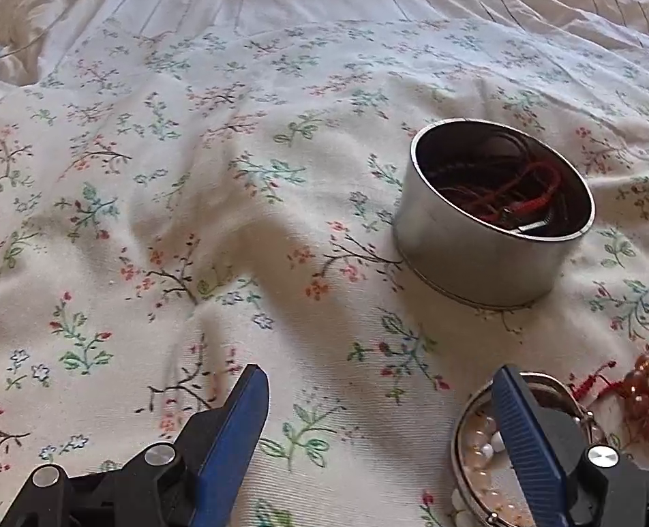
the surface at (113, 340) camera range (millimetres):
193
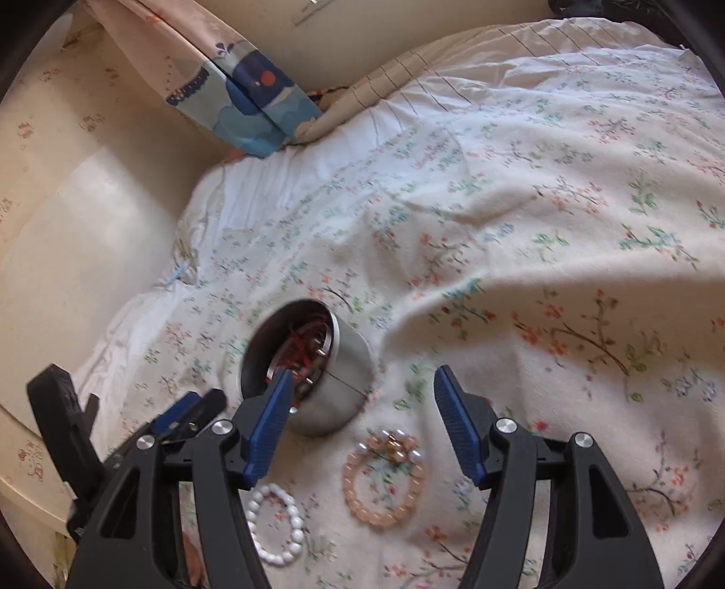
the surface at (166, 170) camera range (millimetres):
800
